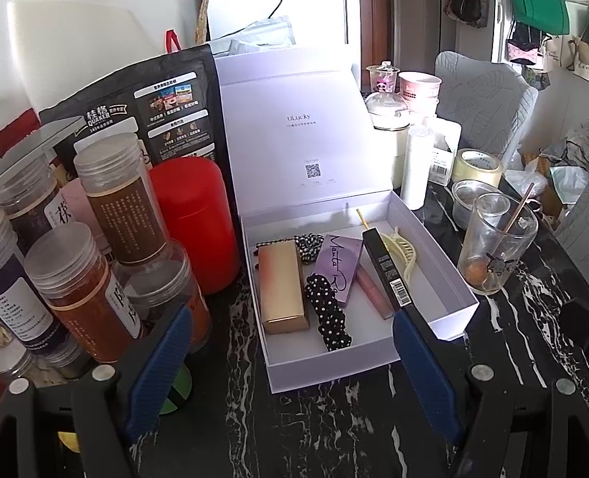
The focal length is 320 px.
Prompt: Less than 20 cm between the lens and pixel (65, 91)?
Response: no

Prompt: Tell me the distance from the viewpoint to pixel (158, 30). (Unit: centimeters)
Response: Maybe 64.6 cm.

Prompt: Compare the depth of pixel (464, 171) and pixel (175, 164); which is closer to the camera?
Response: Pixel (175, 164) is the nearer one.

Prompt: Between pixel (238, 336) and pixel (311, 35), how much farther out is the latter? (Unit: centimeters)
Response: 53.7 cm farther.

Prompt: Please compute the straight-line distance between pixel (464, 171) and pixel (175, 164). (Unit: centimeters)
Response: It's about 48.8 cm.

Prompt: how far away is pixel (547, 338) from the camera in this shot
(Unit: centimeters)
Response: Close to 29.2 cm.

